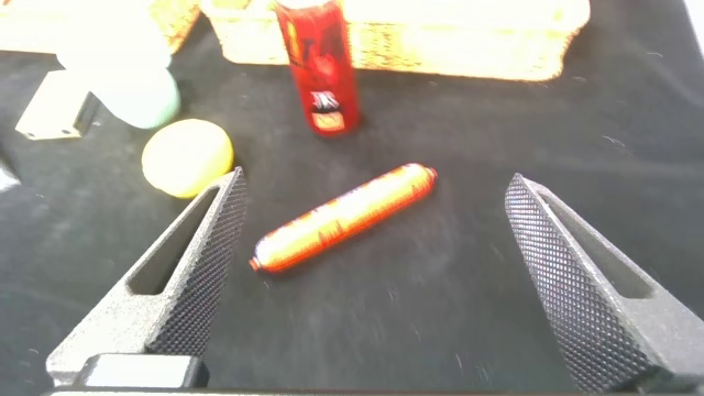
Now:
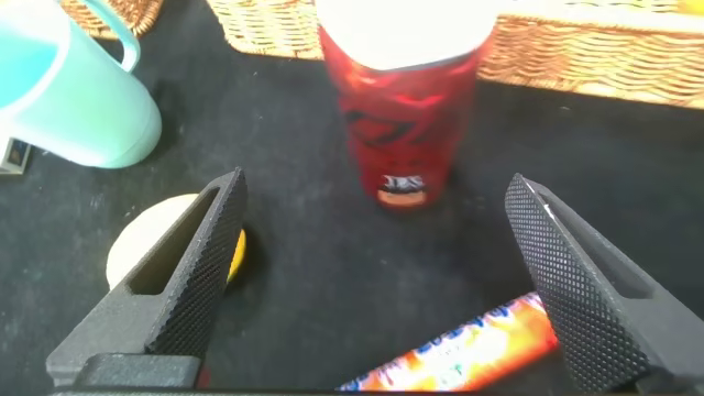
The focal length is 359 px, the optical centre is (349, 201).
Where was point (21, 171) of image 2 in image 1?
[80, 134]
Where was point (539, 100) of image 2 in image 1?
[418, 79]
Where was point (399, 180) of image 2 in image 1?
[321, 97]
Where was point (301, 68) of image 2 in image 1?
[273, 70]
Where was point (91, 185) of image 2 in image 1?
[128, 139]
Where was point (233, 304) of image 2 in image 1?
hidden
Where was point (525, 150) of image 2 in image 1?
[409, 103]
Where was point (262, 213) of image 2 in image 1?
[244, 147]
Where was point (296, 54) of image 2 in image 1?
[270, 62]
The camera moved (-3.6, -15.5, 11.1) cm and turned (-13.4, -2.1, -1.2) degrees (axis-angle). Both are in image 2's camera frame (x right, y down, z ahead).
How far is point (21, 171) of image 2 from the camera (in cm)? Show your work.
In image 1: (80, 134)
Lens distortion: small
With the camera's turn undone = (80, 134) rotated by (13.4, 2.1, 1.2) degrees = (83, 39)
Parallax in y = 39 - 171 = -132 px
Pixels from centre = 39 - 201 = -162 px
Depth = (focal length × move down - pixels from centre × move ahead) / parallax = (359 × (-15.5) - (-162) × 11.1) / (-132) = (-5564.5 - (-1798.2)) / (-132) = -3766.3 / (-132) = 28.5 cm
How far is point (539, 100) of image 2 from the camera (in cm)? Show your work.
In image 1: (418, 79)
Lens distortion: small
With the camera's turn undone = (418, 79) rotated by (13.4, 2.1, 1.2) degrees = (445, -25)
Parallax in y = -25 - 100 = -125 px
Pixels from centre = -25 - 201 = -226 px
Depth = (focal length × move down - pixels from centre × move ahead) / parallax = (359 × (-15.5) - (-226) × 11.1) / (-125) = (-5564.5 - (-2508.6)) / (-125) = -3055.9 / (-125) = 24.4 cm
